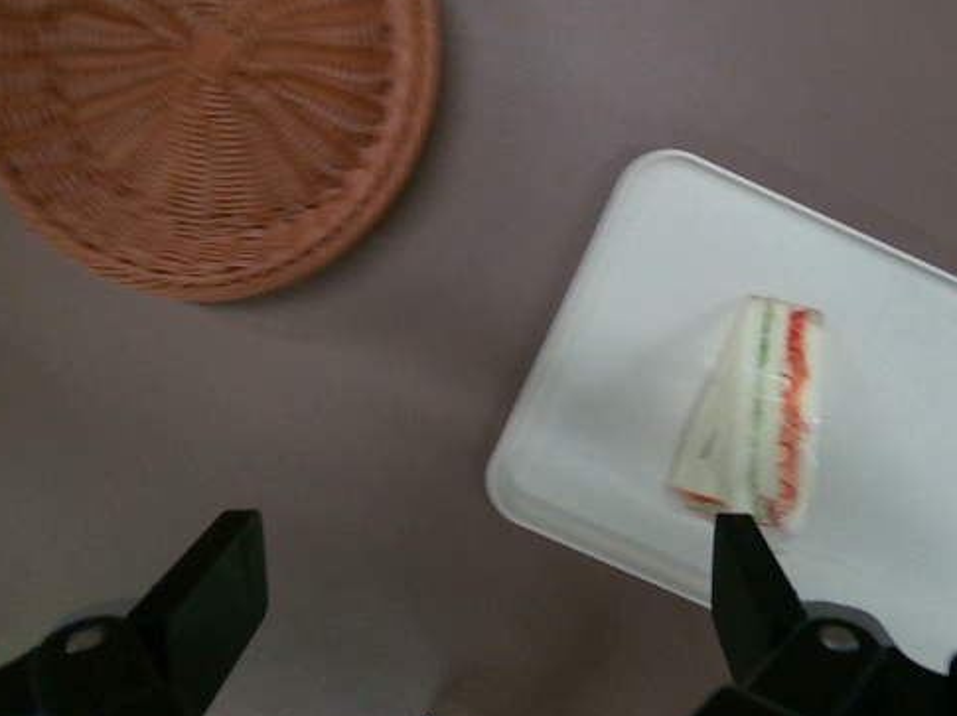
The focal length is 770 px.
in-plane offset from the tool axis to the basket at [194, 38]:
20.9 cm to the left, 14.7 cm up.
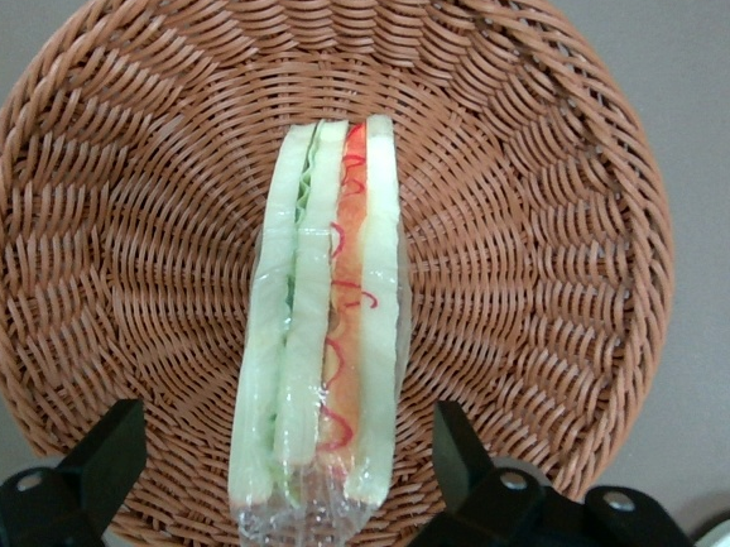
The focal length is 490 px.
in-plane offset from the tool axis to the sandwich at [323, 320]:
1.0 cm to the right, 3.0 cm up.
